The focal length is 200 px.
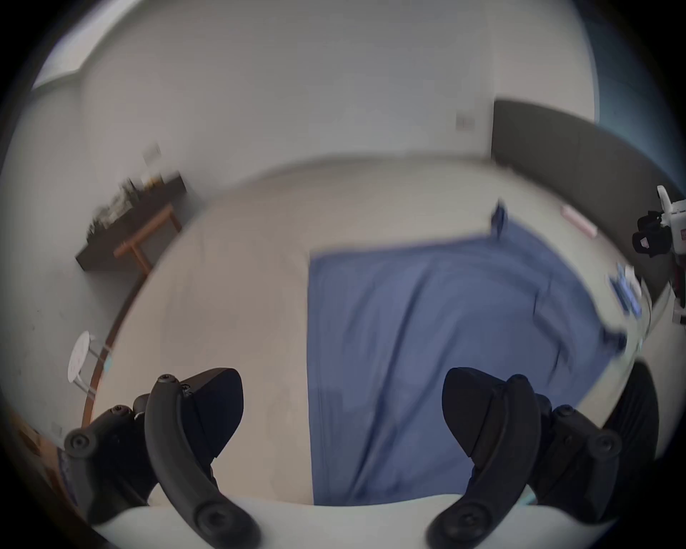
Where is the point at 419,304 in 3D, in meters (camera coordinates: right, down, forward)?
(0.138, 0.052, 0.348)

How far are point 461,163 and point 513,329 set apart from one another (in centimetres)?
116.4

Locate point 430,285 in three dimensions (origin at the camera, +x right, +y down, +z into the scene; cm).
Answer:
(17.1, 1.9, 37.7)

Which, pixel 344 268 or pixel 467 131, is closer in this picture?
pixel 344 268

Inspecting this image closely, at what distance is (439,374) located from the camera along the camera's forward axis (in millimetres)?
254

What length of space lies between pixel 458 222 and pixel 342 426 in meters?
0.581

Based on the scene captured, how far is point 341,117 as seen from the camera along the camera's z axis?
3.187ft

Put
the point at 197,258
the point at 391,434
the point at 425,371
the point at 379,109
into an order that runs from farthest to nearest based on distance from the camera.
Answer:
the point at 379,109, the point at 197,258, the point at 425,371, the point at 391,434

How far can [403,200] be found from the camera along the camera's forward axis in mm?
651

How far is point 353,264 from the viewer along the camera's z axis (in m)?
0.445

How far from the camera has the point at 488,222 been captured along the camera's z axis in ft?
1.686

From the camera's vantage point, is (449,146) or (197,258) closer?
(197,258)

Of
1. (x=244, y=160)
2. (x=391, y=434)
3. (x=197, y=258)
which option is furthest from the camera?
(x=244, y=160)

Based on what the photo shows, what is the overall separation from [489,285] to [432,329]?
17.7 cm

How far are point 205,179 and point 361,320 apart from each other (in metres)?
1.419

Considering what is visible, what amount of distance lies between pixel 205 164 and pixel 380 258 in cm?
133.6

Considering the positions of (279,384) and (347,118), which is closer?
(279,384)

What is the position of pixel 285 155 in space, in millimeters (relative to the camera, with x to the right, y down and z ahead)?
(-360, -746, 1088)

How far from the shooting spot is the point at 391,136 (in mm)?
1074

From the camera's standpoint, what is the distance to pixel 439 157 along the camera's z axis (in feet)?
3.626

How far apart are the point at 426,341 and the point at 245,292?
0.381m

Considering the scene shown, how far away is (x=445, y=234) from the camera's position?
487 millimetres

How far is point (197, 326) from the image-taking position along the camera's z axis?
1.188 feet
